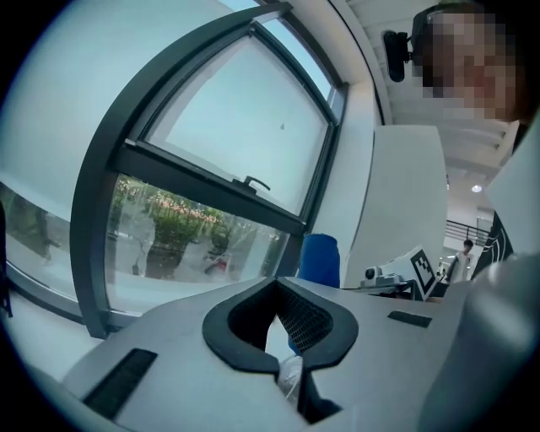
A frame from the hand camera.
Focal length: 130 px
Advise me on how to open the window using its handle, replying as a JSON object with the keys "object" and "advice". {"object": "window handle", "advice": "Grip the dark handle at the bottom of the upper pane, turn it gently without forcing it, and then move the pane slowly."}
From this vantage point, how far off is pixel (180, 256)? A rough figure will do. 0.49 meters.
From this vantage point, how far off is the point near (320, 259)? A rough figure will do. About 0.12 meters from the camera.
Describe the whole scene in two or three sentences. A fisheye view looks past a grey gripper with black jaws toward tall windows with dark frames, with greenery visible through the lower pane. A blue object stands beyond the gripper, near a white wall and some equipment, including a board with a black-and-white square marker. A person with a blurred face is at the upper right, and another person is farther back on the right.
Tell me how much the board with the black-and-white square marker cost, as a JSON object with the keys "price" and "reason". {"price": null, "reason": "The photo shows no price for the board, so I can't tell what it cost."}
